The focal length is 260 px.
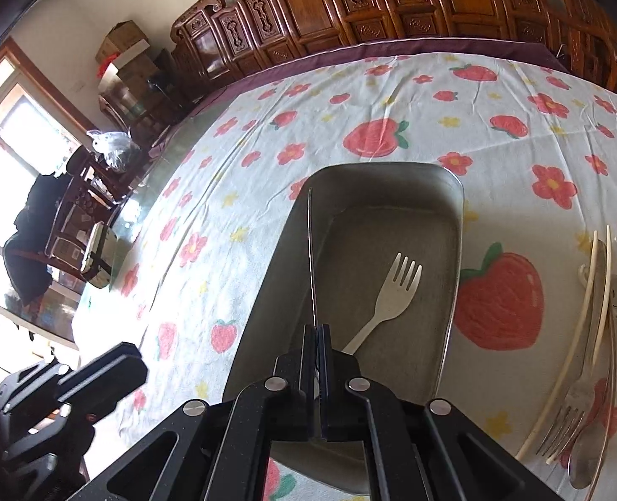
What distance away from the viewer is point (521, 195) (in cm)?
16.8

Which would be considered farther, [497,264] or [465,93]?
[465,93]

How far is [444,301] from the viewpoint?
0.16 metres

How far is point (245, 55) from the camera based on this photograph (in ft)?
3.63

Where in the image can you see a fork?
(565,422)

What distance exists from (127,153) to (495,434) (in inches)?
77.44

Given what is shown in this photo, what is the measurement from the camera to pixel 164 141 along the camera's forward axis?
1.18 meters

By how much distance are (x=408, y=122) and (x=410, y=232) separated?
0.542 feet

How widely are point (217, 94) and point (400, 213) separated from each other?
1.50m

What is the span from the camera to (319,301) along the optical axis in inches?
8.09

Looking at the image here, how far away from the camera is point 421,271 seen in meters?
0.18

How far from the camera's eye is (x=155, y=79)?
114.0 centimetres

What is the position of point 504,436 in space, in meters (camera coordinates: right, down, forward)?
(0.125, 0.116, 0.096)

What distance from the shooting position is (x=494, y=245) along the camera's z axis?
6.42 inches

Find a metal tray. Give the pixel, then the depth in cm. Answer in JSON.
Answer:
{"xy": [454, 195], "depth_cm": 15.7}

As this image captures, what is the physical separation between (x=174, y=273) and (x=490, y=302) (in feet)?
1.17

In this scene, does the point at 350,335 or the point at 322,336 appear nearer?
the point at 322,336

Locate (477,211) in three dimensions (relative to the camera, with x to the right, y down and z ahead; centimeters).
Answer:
(14.1, -3.5, 18.2)

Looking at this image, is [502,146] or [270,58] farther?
[270,58]

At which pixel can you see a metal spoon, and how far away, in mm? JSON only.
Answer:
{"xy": [311, 254], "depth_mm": 217}
